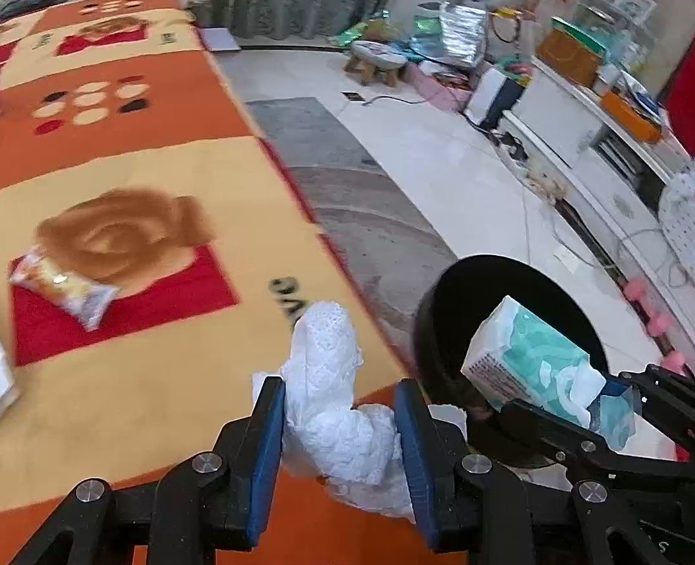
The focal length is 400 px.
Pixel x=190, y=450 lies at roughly 18.3 centimetres from the camera.
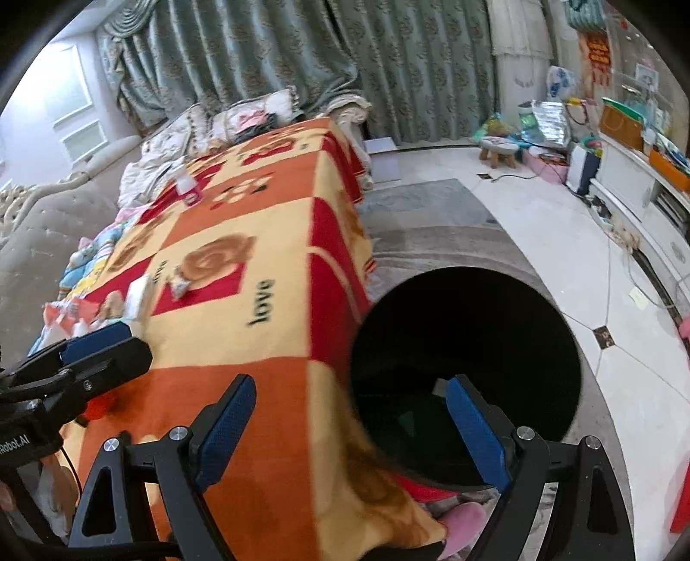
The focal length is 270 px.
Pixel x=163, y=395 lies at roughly 20.7 centimetres from the camera.
